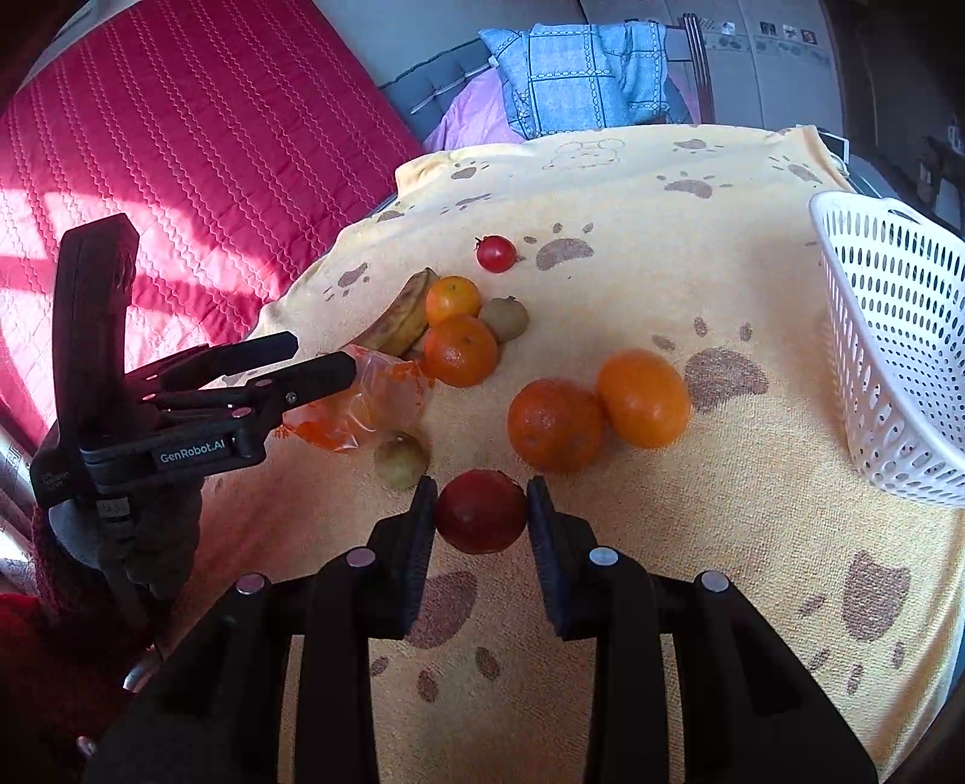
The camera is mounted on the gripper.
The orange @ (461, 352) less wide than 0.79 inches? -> No.
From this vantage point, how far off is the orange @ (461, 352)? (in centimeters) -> 18.7 centimeters.
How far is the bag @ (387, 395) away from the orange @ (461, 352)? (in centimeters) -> 4.3 centimeters.
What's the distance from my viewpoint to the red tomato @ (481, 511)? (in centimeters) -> 10.7 centimeters.
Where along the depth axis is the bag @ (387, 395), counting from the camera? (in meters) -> 0.177 meters.
